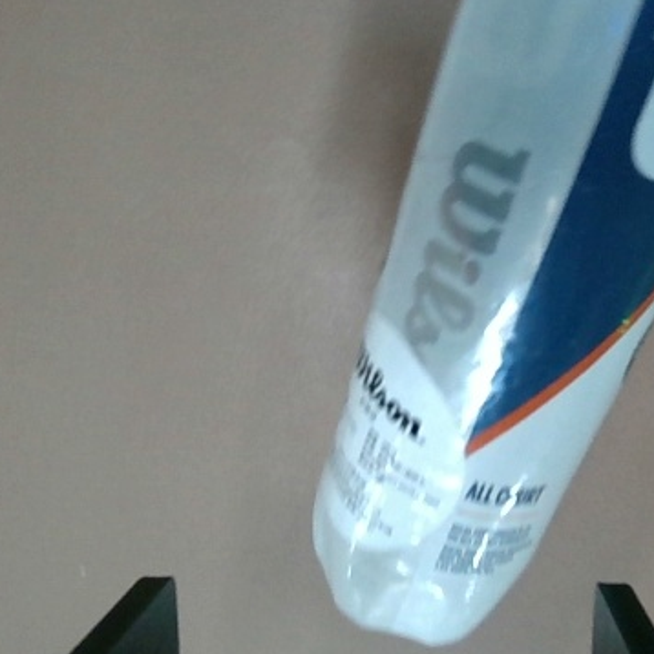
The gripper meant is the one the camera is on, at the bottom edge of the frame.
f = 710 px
* **the can seen at <622, 44> from fingertips, gripper axes:** right by 47 millimeters; up by 123 millimeters; back by 19 millimeters
